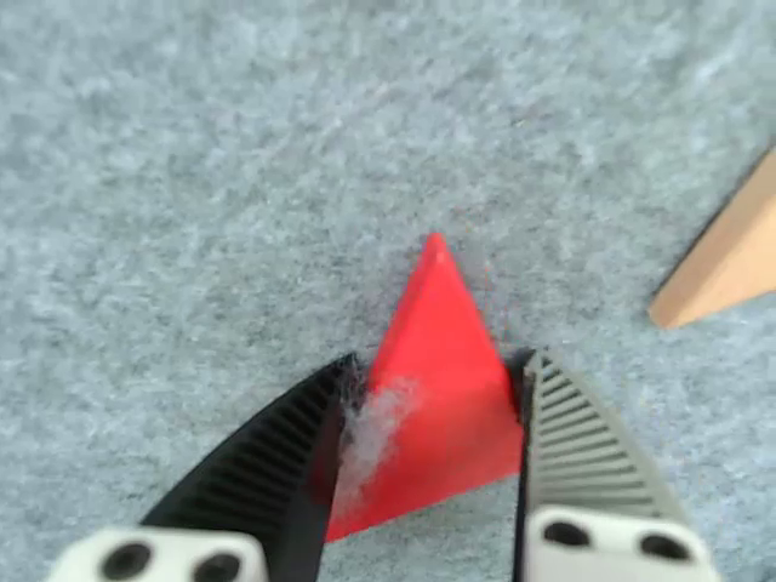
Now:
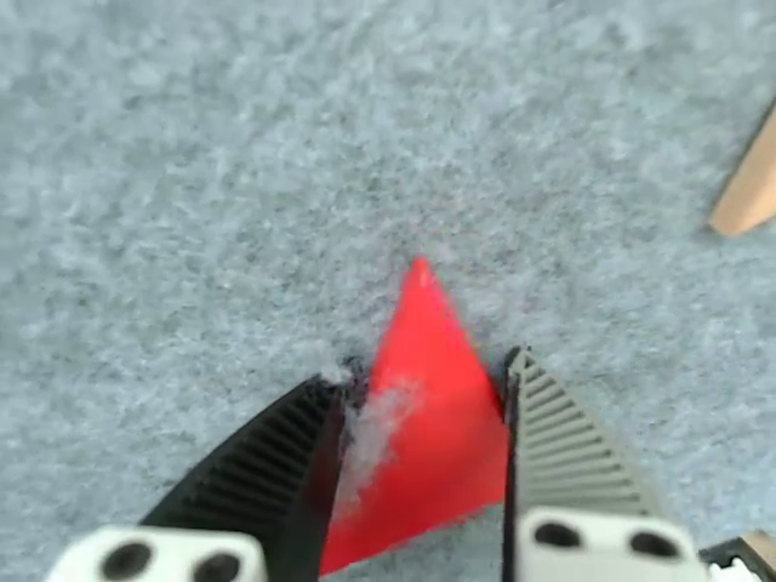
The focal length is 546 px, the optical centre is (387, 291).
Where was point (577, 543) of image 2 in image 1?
on the gripper
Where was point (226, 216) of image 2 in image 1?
[196, 280]
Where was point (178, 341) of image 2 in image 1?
[146, 380]
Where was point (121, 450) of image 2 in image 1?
[88, 467]
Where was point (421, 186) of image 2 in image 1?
[383, 264]
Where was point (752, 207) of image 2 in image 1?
[684, 309]
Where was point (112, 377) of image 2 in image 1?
[81, 407]
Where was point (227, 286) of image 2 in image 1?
[195, 338]
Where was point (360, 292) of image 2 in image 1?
[321, 348]
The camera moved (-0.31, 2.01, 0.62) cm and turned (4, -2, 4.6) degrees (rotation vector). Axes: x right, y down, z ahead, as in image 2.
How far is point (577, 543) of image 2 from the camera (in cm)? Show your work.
In image 1: it moves with the camera, so can't triangulate
Depth by eye ~ 7.3 cm
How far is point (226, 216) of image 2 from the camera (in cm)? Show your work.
In image 1: (196, 280)
Lens distortion: small
With the camera's turn undone = (196, 280) rotated by (-4, 2, -4.6) degrees = (218, 332)
Parallax in y = 332 - 216 = 116 px
Pixels from centre = 332 - 291 = 41 px
Depth = (focal length * move down - pixels from centre * move ahead) / parallax = (546 * 2.01 - 41 * 0.62) / 116 = (1097.46 - 25.42) / 116 = 1072.04 / 116 = 9.2 cm
